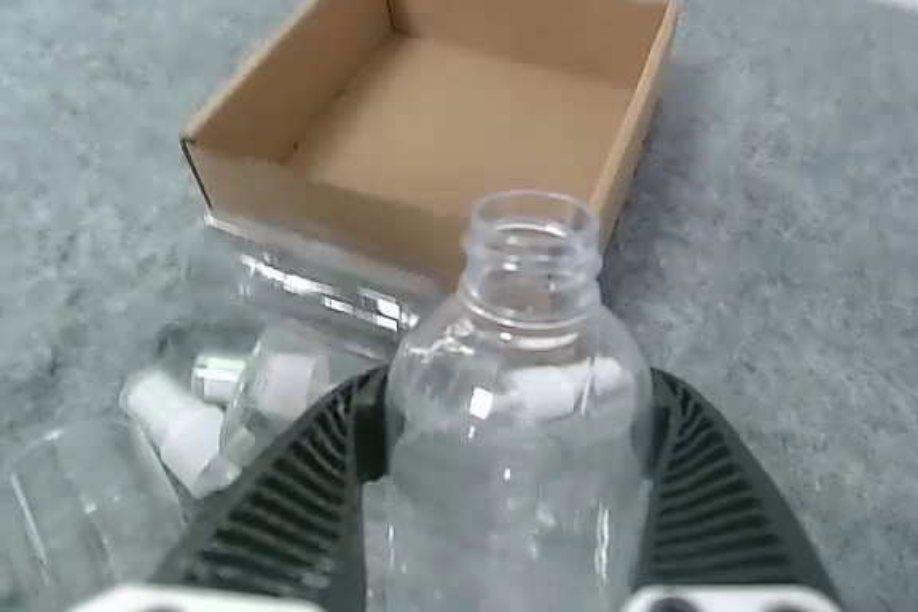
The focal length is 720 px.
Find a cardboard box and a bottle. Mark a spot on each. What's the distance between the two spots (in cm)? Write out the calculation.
Cardboard box: at (440, 78), depth ≈ 36.1 cm
Bottle: at (518, 389), depth ≈ 10.4 cm
Offset in the image plane ≈ 11.2 cm
Depth offset = 36.1 - 10.4 = 25.7 cm
Straight-line distance = √(offset in the image plane² + depth offset²) = √(11.2² + 25.7²) = 28.0 cm
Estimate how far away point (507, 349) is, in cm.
10.4
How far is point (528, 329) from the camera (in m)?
0.103
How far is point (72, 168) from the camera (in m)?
0.320
